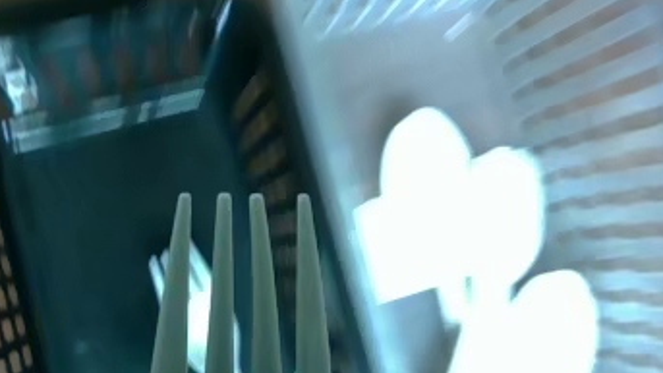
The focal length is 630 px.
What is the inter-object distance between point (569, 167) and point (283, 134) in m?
0.161

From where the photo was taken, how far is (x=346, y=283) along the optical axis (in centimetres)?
19.4

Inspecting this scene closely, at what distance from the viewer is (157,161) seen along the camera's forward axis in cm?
26.2

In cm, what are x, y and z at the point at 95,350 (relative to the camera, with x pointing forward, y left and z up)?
(24.4, 9.7, -6.8)

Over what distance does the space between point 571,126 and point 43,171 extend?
0.765ft

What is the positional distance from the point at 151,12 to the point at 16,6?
110mm

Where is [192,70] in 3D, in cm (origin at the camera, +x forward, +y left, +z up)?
(24.9, 5.6, 4.7)

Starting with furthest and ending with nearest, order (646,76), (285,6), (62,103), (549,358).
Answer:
1. (549,358)
2. (646,76)
3. (62,103)
4. (285,6)

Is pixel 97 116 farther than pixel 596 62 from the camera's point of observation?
No

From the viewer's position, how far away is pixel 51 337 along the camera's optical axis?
0.239 meters

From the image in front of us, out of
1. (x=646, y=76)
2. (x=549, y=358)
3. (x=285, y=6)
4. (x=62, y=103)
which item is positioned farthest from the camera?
(x=549, y=358)

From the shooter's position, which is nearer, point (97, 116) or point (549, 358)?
point (97, 116)

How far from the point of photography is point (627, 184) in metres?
0.284

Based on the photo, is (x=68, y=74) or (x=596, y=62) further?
(x=596, y=62)

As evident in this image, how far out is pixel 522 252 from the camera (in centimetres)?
29.8

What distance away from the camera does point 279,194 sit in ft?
0.755

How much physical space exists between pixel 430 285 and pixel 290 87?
0.439 feet

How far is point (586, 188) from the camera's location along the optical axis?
0.303 m

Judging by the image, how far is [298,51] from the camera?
20.1cm

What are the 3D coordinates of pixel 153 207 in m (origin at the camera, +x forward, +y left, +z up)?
(0.259, 0.076, -0.009)

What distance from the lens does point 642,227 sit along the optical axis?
0.280 m

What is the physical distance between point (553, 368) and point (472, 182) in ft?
0.299

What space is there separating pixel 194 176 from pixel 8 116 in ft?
0.260
